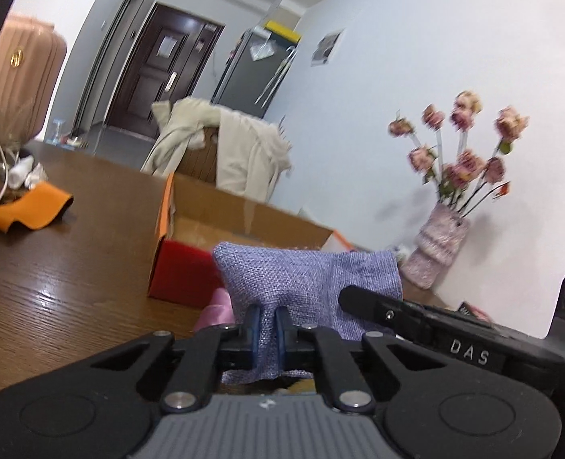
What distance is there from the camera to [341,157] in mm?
1537

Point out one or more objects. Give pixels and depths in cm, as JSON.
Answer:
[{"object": "brown table", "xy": [49, 275], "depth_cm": 22.3}]

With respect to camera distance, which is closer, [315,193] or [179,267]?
[179,267]

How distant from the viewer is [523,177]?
0.645 metres

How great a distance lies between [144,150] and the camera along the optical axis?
3.524 meters

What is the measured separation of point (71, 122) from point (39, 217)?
10.769 ft

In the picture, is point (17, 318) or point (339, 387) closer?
point (339, 387)

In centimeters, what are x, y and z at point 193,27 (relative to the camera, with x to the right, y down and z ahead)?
(-129.8, -307.3, 364.4)

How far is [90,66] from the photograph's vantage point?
2.396 m

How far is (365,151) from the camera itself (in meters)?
1.371

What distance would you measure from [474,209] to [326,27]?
2.307 meters

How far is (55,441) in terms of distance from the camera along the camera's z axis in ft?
0.108

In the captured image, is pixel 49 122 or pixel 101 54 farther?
pixel 101 54

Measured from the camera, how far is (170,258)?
0.267 meters

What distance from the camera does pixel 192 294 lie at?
0.960ft

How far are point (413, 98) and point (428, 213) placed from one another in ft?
1.811

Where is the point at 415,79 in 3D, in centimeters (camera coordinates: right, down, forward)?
(61.0, -68.4, 114.6)

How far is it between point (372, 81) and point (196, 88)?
3488mm
